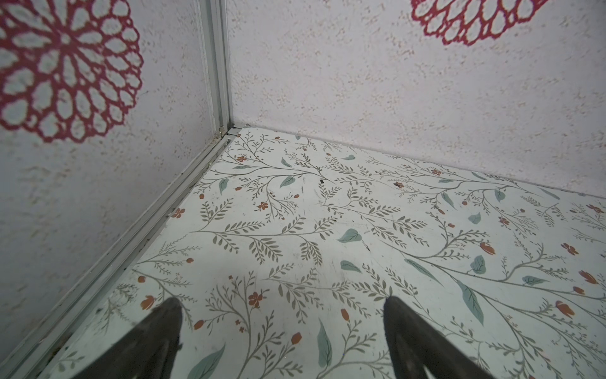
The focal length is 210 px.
Q: Check whether the surface at 314,79 lies at a greater depth than the surface at 242,192.
A: Yes
Q: camera to the surface at 476,43 distance pls
Tell me briefly.
A: 0.32 m, roughly.
Q: What's the distance from my viewpoint to the surface at 350,261? Tell me briefly.
A: Roughly 0.24 m.
Q: Less than 0.2 m between the lens and the surface at 502,17?
A: No
Q: If I'm looking through this camera, how far away is the surface at 368,87? Answer in a sentence.
A: The camera is 0.39 m from the surface at 368,87.
Q: Work out how far the surface at 497,11 is from the camera's viewpoint. Tell me briefly.
A: Somewhere near 0.30 m.
